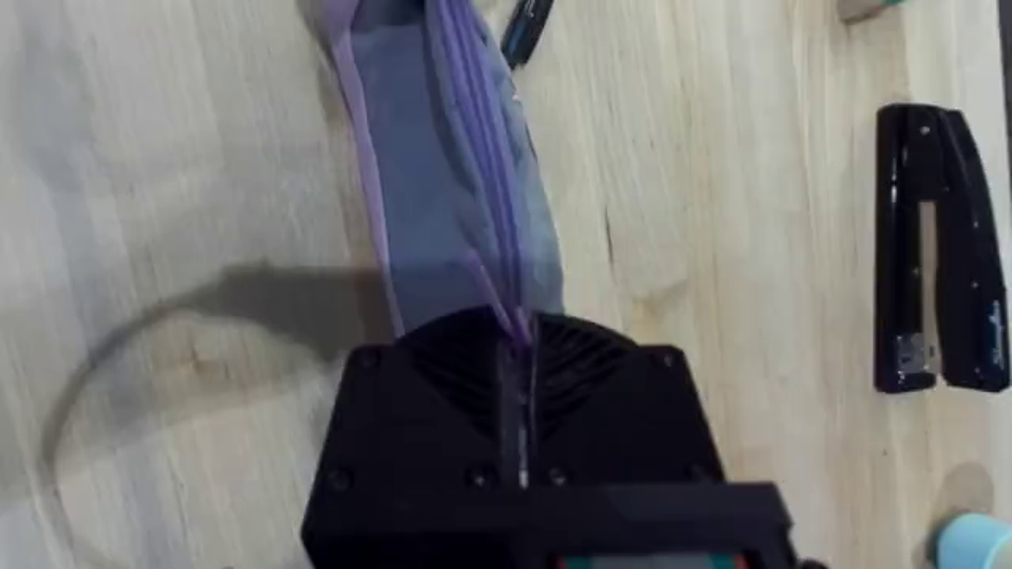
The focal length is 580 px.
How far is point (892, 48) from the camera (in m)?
0.369
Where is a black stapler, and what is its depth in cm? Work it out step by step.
Pixel: (943, 332)
Edges: (941, 108), (941, 373)
Apparent size = 373 − 108 = 265 px
Real size ≈ 15.8 cm
Depth = focal length × real size / apparent size = 580 × 15.8 / 265 = 34.6 cm
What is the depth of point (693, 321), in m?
0.335
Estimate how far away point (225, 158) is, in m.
0.259
